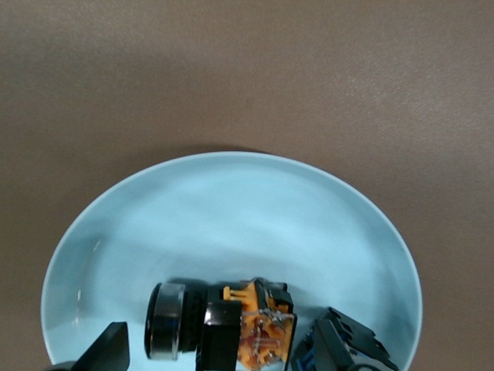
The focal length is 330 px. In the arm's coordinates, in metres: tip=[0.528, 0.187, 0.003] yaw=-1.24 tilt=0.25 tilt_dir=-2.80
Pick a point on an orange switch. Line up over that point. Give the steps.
Orange switch: at (222, 326)
Going straight down, the gripper lands at: (222, 328)
Gap right in the image ≈ 0.000 m
Gap up in the image ≈ 0.014 m
Image right, in the arm's axes = (cos(yaw), sin(yaw)) = (cos(-1.24), sin(-1.24)) = (0.325, -0.946)
Image up, in the arm's axes = (-sin(yaw), cos(yaw)) = (0.946, 0.325)
Move = gap right · image right + gap up · image up = 0.000 · (0.325, -0.946) + 0.014 · (0.946, 0.325) = (0.013, 0.005) m
Goal = tip + move = (0.528, 0.187) + (0.013, 0.005) = (0.541, 0.192) m
Length of the move = √(0.013² + 0.005²) = 0.014 m
Already lined up (within 0.02 m)? 0.014 < 0.02, so yes
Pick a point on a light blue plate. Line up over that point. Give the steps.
Light blue plate: at (224, 209)
Going straight down, the gripper lands at: (222, 328)
Gap right in the image ≈ 0.002 m
Gap up in the image ≈ 0.059 m
Image right, in the arm's axes = (cos(yaw), sin(yaw)) = (cos(-1.24), sin(-1.24)) = (0.325, -0.946)
Image up, in the arm's axes = (-sin(yaw), cos(yaw)) = (0.946, 0.325)
Move = gap right · image right + gap up · image up = 0.002 · (0.325, -0.946) + 0.059 · (0.946, 0.325) = (0.056, 0.017) m
Goal = tip + move = (0.528, 0.187) + (0.056, 0.017) = (0.584, 0.204) m
Length of the move = √(0.056² + 0.017²) = 0.059 m
Already lined up (within 0.02 m)? 0.059 ≥ 0.02, so no
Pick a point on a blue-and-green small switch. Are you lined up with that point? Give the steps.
Blue-and-green small switch: at (368, 342)
Going straight down, the gripper lands at: (222, 328)
Gap right in the image ≈ 0.073 m
Gap up in the image ≈ -0.008 m
Image right, in the arm's axes = (cos(yaw), sin(yaw)) = (cos(-1.24), sin(-1.24)) = (0.325, -0.946)
Image up, in the arm's axes = (-sin(yaw), cos(yaw)) = (0.946, 0.325)
Move = gap right · image right + gap up · image up = 0.073 · (0.325, -0.946) + (-0.008) · (0.946, 0.325) = (0.016, -0.072) m
Goal = tip + move = (0.528, 0.187) + (0.016, -0.072) = (0.544, 0.115) m
Length of the move = √(0.016² + (-0.072)²) = 0.074 m
Lined up (within 0.02 m)? 0.074 ≥ 0.02, so no
